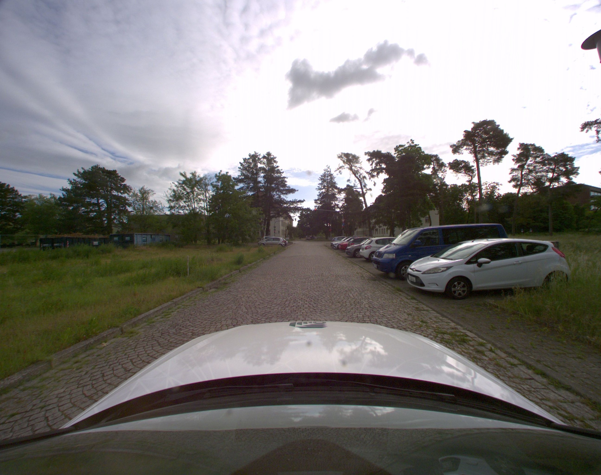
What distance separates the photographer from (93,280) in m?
6.87

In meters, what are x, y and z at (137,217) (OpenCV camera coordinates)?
(-39.05, -4.36, 52.49)

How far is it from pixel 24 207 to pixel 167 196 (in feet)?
203

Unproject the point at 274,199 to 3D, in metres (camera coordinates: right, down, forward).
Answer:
(-6.87, -8.27, 50.97)

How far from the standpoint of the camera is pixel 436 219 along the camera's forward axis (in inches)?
3124

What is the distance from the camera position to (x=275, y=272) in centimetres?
959

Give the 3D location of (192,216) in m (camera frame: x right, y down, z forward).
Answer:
(-13.75, -2.38, 27.55)

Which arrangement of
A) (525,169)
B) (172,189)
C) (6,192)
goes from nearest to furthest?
(172,189) < (525,169) < (6,192)

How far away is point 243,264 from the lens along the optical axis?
39.1 feet

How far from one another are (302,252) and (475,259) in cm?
1549

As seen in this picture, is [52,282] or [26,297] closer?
[26,297]

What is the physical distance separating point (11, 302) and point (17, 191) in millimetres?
90790

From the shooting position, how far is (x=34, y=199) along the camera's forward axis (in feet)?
180

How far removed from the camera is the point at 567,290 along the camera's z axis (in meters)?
3.97

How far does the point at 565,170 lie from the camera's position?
42703 millimetres

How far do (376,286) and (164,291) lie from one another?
20.1ft

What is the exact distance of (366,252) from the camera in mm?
13692

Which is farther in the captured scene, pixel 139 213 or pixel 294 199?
pixel 139 213

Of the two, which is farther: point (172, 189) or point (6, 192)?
point (6, 192)

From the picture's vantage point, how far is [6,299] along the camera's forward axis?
5336mm

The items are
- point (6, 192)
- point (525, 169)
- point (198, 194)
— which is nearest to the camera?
point (198, 194)

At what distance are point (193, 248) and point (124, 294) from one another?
834 inches

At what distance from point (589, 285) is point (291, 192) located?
164ft
